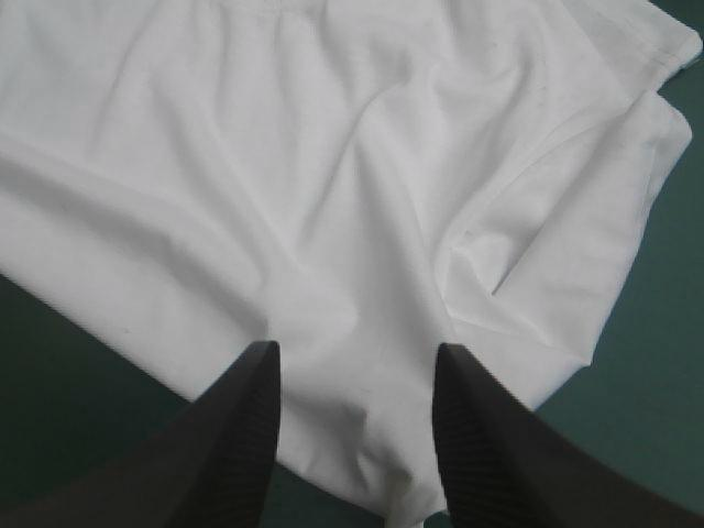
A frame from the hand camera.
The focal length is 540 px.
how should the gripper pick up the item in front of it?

Pinch a raised fold of the fabric between the fingers and lift slowly so it doesn't slip.

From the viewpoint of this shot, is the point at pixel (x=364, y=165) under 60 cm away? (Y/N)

Y

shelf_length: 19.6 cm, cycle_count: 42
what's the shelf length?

19.6 cm

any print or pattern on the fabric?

No print is visible, it's plain with folds and wrinkles.

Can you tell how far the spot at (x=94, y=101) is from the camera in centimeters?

About 31.4 cm

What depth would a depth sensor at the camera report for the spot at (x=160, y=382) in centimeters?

About 27.0 cm

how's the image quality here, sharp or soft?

A bit soft and dim

